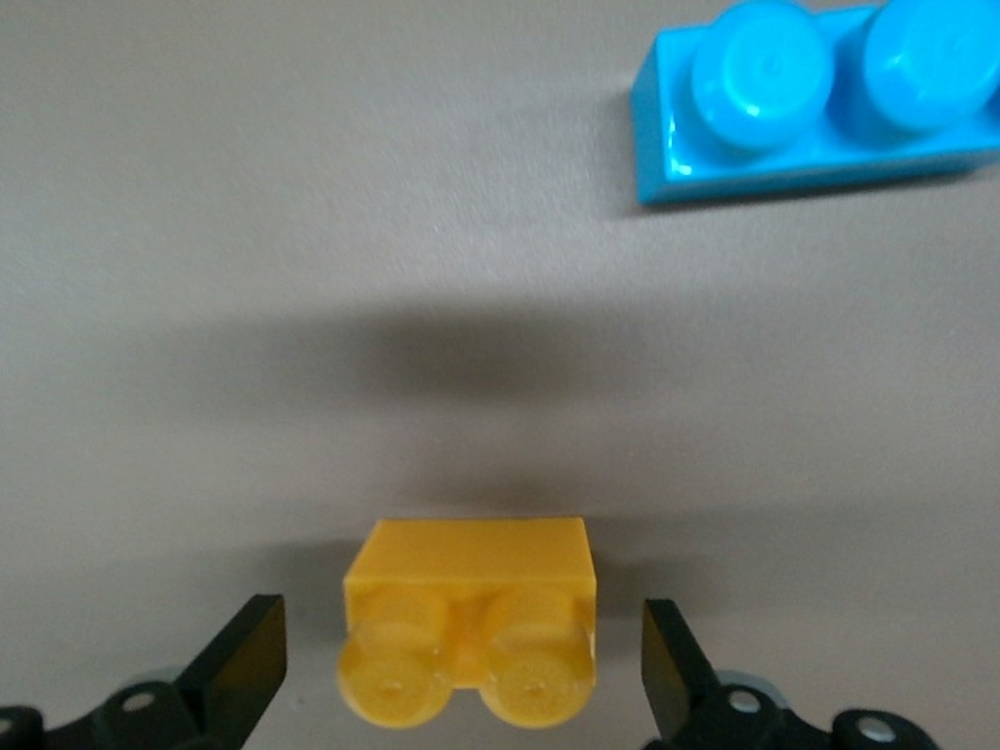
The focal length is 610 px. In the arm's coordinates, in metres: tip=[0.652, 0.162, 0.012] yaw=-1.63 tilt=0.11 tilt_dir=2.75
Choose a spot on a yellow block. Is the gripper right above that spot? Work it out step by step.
Yellow block: at (485, 605)
Spot straight below the gripper: (466, 610)
Gap right in the image ~ 0.007 m
Gap up in the image ~ 0.007 m
Image right, in the arm's axes = (cos(yaw), sin(yaw)) = (cos(-1.63), sin(-1.63)) = (-0.059, -0.998)
Image up, in the arm's axes = (-sin(yaw), cos(yaw)) = (0.998, -0.059)
Move = gap right * image right + gap up * image up = 0.007 * (-0.059, -0.998) + 0.007 * (0.998, -0.059) = (0.007, -0.007) m
Goal = tip + move = (0.652, 0.162) + (0.007, -0.007) = (0.659, 0.155) m
Distance to move = sqrt(0.007**2 + (-0.007)**2) = 0.010 m
Lined up (within 0.02 m)? 0.010 < 0.02, so yes
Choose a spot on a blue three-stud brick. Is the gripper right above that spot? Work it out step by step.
Blue three-stud brick: at (775, 97)
Spot straight below the gripper: (466, 610)
Gap right in the image ~ 0.065 m
Gap up in the image ~ 0.122 m
Image right, in the arm's axes = (cos(yaw), sin(yaw)) = (cos(-1.63), sin(-1.63)) = (-0.059, -0.998)
Image up, in the arm's axes = (-sin(yaw), cos(yaw)) = (0.998, -0.059)
Move = gap right * image right + gap up * image up = 0.065 * (-0.059, -0.998) + 0.122 * (0.998, -0.059) = (0.118, -0.072) m
Goal = tip + move = (0.652, 0.162) + (0.118, -0.072) = (0.770, 0.090) m
Distance to move = sqrt(0.118**2 + (-0.072)**2) = 0.138 m
Lined up (within 0.02 m)? 0.138 >= 0.02, so no
